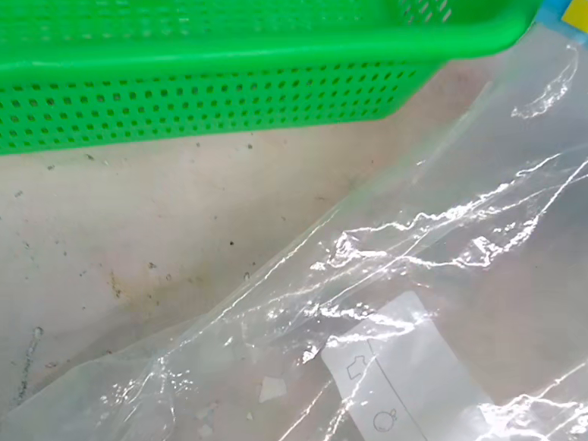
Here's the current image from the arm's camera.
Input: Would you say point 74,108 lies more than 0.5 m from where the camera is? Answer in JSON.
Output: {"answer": false}
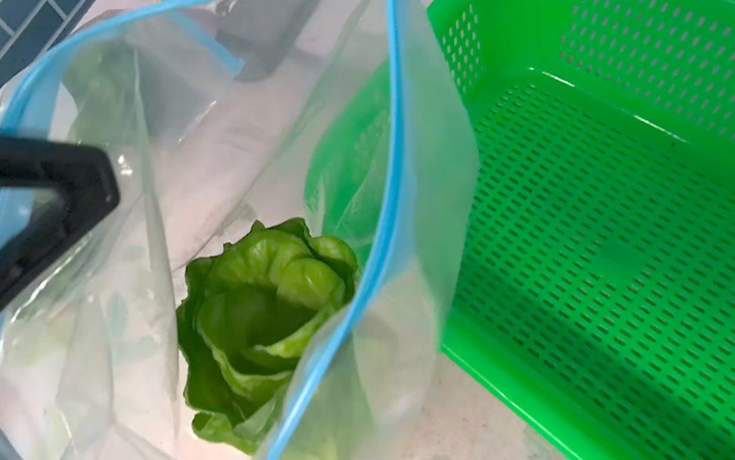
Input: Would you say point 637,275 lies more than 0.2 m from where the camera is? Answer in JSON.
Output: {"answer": true}
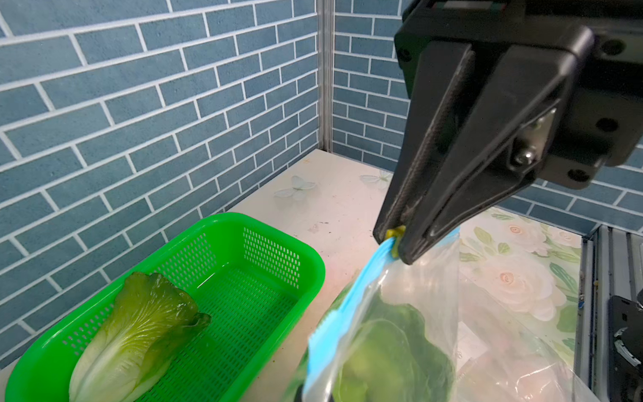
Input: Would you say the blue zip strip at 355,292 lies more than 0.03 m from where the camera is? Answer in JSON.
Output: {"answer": true}
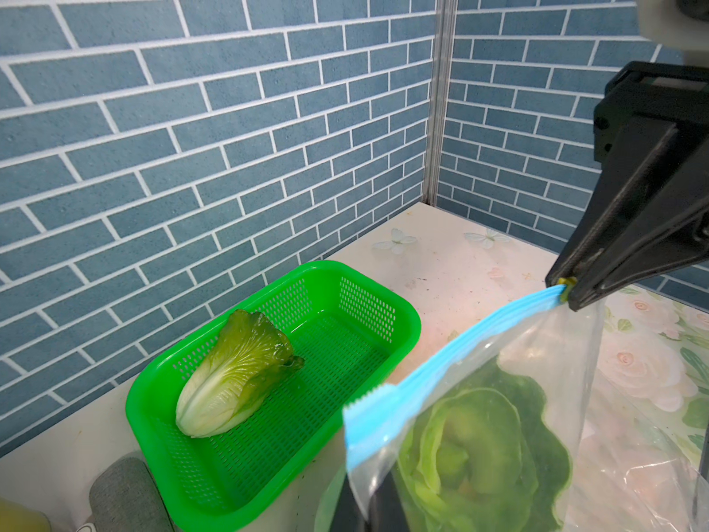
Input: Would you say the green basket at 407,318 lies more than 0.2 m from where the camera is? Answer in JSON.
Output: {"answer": true}
